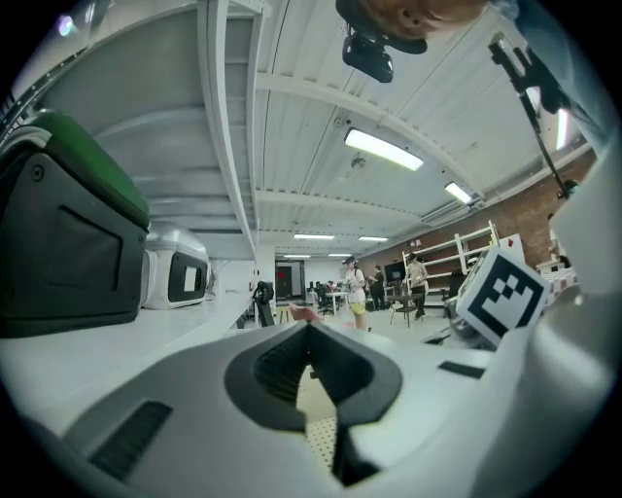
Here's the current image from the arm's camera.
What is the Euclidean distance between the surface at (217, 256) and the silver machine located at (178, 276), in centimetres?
Around 119.3 centimetres.
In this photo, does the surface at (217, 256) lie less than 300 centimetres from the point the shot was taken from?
Yes.
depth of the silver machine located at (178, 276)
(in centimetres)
Close to 33.6 centimetres.
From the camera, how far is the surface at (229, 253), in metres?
Its depth is about 1.282 metres.
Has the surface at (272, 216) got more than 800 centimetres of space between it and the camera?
No.
